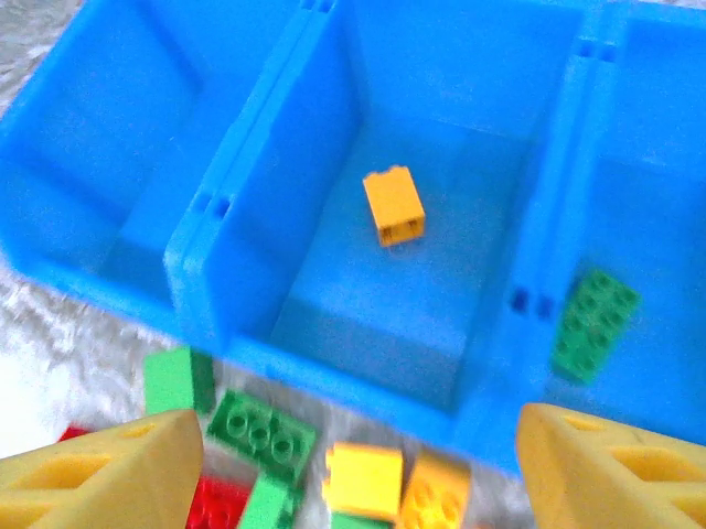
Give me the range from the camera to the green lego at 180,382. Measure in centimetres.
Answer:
26.3 cm
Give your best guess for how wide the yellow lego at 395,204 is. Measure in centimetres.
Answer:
3.1 cm
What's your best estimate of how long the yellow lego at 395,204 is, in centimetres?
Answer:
4.8 cm
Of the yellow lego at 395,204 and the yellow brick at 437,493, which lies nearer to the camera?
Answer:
the yellow brick
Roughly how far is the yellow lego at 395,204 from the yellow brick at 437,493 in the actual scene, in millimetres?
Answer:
172 mm
